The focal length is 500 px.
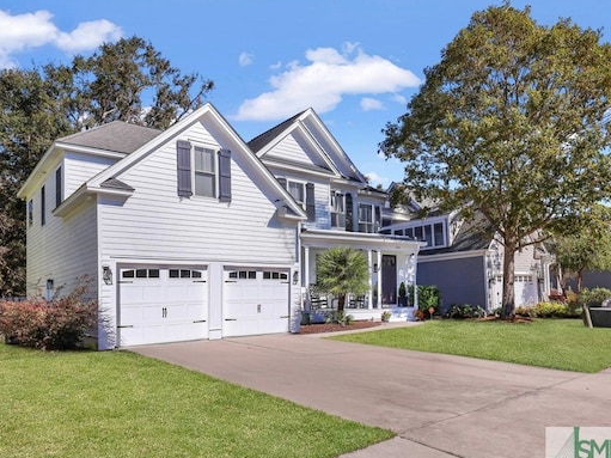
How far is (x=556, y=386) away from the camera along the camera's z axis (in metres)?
8.44

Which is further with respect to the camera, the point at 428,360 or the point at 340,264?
the point at 340,264

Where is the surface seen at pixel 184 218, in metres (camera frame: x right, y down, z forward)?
(-3.56, -0.32, 14.57)

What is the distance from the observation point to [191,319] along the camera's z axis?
1454cm

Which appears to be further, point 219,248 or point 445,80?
point 445,80

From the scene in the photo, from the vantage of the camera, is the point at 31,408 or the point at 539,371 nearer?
the point at 31,408

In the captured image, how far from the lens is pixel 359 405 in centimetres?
700

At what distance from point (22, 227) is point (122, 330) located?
1721 centimetres

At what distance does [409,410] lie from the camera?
6.77m

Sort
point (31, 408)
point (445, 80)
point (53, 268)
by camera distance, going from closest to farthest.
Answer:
1. point (31, 408)
2. point (53, 268)
3. point (445, 80)

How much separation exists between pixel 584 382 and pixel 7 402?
9.25m

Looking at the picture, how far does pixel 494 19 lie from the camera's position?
21414 millimetres

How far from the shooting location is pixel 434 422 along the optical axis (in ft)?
20.4

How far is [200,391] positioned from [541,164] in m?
16.5

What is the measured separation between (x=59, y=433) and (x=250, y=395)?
2.73 m

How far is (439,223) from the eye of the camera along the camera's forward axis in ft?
94.9

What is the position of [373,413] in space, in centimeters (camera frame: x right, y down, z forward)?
(89, 241, 662)

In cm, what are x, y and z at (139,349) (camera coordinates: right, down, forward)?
(-430, 312, 1278)

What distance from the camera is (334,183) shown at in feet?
76.0

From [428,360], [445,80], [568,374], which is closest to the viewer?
[568,374]

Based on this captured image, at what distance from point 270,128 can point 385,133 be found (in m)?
5.98

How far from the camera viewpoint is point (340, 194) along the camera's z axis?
2344 cm

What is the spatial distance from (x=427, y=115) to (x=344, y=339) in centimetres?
1211
